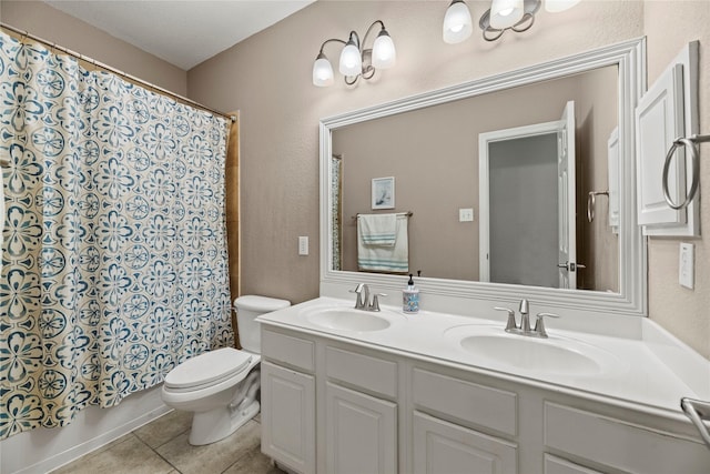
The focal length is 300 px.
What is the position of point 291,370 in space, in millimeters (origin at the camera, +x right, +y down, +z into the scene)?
(-284, 593, 1343)

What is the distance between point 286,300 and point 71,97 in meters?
1.58

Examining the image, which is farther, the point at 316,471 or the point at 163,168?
the point at 163,168

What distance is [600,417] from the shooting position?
0.78 meters

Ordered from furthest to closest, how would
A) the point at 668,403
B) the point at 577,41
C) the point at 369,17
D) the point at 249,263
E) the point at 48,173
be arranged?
the point at 249,263, the point at 369,17, the point at 48,173, the point at 577,41, the point at 668,403

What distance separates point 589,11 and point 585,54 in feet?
0.59

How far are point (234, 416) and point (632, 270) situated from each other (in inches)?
83.7

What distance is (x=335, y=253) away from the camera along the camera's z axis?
6.04ft

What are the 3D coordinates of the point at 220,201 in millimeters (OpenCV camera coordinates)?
(-1008, -265, 2256)

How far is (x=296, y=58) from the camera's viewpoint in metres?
2.00

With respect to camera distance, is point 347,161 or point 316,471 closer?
point 316,471

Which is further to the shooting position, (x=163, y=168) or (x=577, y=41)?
(x=163, y=168)

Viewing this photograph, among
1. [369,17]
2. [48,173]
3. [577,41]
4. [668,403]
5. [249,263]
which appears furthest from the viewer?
[249,263]

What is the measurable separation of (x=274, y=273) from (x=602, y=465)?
1842 millimetres

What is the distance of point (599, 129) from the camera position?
1.20 metres

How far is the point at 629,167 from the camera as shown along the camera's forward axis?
1122 mm

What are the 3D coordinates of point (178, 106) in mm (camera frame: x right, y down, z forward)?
(-1166, -863, 1988)

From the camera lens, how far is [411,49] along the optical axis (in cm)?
159

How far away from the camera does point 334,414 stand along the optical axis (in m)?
1.21

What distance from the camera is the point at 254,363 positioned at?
73.5 inches

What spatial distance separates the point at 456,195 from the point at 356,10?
1239mm

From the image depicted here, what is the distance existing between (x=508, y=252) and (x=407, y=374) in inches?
28.4

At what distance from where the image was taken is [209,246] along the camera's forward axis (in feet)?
7.11
